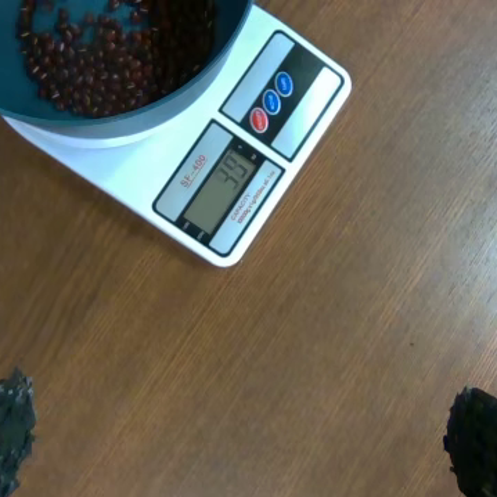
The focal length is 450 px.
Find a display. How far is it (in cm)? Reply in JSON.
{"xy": [234, 172], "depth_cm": 28.0}
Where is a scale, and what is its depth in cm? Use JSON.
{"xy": [200, 175], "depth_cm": 27.6}
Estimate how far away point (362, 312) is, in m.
0.29
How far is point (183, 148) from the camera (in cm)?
27.6
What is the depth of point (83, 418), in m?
0.28
